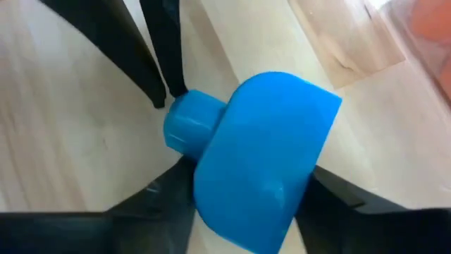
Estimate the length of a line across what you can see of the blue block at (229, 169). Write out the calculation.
True span: about 5.7 cm
Edge pixels: (207, 223), (269, 73)
Span in pixels = sqrt((269 - 207)^2 + (223 - 73)^2) = 162 px
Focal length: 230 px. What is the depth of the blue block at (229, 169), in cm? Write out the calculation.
Distance = focal length * true span / span in pixels = 230 * 5.7 / 162 = 8.1 cm
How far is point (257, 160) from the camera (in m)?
0.079
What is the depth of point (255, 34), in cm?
11.0
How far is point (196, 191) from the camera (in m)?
0.078
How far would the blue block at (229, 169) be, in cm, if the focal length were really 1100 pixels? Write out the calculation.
Distance = focal length * true span / span in pixels = 1100 * 5.7 / 162 = 38.7 cm
